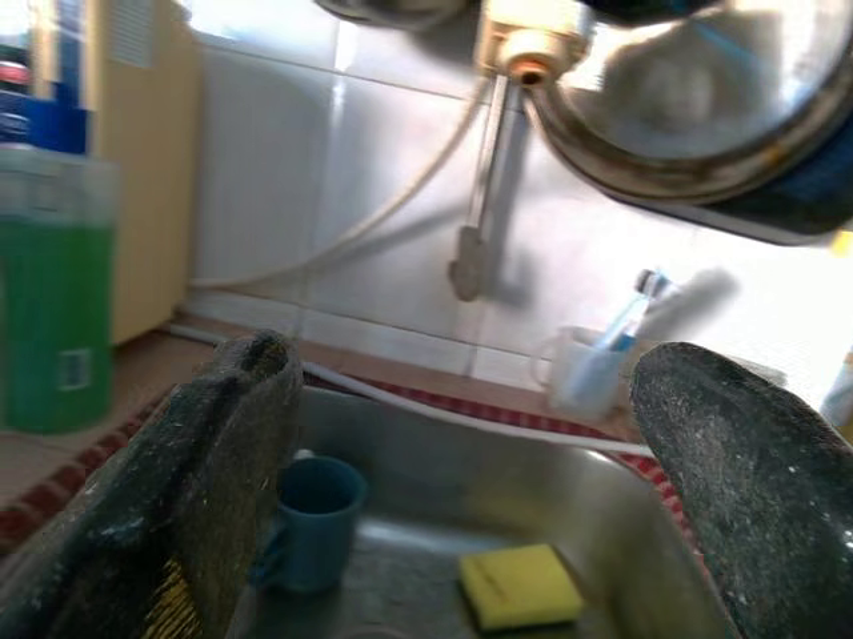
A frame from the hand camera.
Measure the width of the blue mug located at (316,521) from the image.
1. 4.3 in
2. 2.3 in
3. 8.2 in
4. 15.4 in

2

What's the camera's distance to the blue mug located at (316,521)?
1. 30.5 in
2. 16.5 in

2

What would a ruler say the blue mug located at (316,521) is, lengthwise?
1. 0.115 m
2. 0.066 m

1

